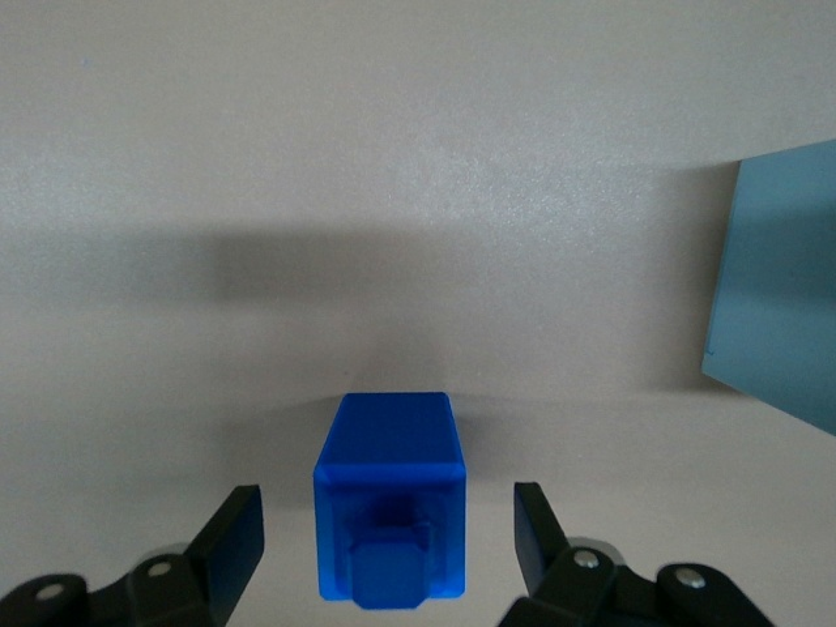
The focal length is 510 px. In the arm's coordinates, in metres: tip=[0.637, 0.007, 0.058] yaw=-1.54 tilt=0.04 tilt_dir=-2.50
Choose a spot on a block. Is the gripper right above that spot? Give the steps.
Block: pixel (389, 476)
Where the gripper would land: (392, 487)
Error right in the picture ≈ 0.000 m
Error up in the picture ≈ 0.007 m
Picture right, in the arm's axes = (cos(yaw), sin(yaw)) = (cos(-1.54), sin(-1.54)) = (0.031, -1.000)
Picture up, in the arm's axes = (-sin(yaw), cos(yaw)) = (1.000, 0.031)
Move = error right · picture right + error up · picture up = 0.000 · (0.031, -1.000) + 0.007 · (1.000, 0.031) = (0.007, 0.000) m
New position = tip + move = (0.637, 0.007) + (0.007, 0.000) = (0.644, 0.007) m
Length of the move = √(0.007² + 0.000²) = 0.007 m
Lined up (within 0.02 m)? 0.007 < 0.02, so yes
